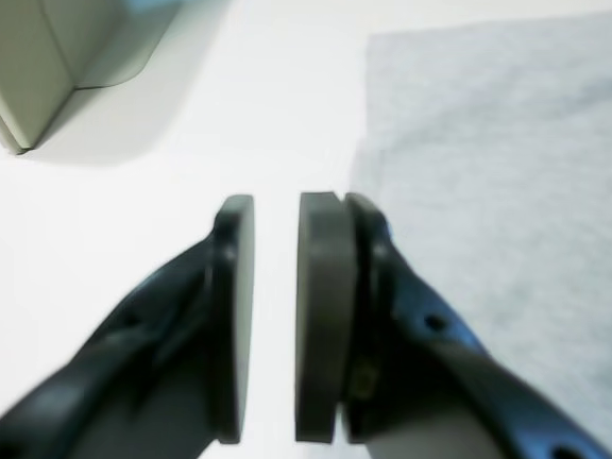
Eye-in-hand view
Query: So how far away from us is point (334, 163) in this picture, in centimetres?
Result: 29.0
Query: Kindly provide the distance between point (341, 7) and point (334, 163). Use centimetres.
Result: 16.0
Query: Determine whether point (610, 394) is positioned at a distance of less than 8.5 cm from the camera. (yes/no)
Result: No.
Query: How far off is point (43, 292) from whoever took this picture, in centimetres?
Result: 26.0
